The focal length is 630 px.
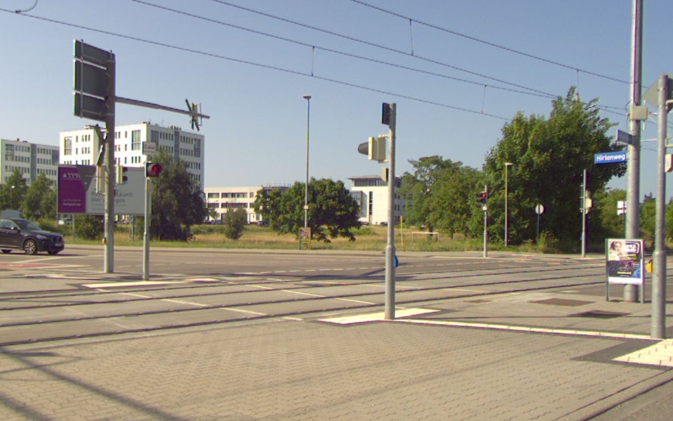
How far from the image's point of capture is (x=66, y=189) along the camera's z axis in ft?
161

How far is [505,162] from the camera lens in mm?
44129

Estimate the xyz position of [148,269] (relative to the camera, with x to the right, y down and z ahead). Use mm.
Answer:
(-6025, 1808, 19538)

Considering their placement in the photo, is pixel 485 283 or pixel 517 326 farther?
pixel 485 283

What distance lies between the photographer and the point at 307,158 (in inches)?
1448

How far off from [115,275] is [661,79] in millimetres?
13196

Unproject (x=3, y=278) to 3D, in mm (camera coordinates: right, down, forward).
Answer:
(-8508, 1686, 14932)

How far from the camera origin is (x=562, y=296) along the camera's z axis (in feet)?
47.2

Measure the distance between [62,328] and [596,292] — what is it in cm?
1252

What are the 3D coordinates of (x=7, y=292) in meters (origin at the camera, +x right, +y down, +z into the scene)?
(-6.97, 1.69, 12.41)

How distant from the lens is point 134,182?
171 feet

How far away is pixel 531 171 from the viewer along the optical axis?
43.8 m

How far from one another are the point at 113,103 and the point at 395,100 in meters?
10.5

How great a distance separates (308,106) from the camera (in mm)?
36853

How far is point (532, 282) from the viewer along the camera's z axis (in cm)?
1900

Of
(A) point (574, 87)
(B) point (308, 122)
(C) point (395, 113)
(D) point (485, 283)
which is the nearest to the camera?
(C) point (395, 113)

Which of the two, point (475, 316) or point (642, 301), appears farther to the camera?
point (642, 301)

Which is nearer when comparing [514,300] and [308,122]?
[514,300]

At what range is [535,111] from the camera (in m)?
44.0

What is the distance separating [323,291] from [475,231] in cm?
3073

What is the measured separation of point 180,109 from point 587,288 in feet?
47.4

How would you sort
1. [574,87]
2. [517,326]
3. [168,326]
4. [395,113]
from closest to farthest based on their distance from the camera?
[168,326]
[517,326]
[395,113]
[574,87]

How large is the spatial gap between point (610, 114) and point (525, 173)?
716 cm
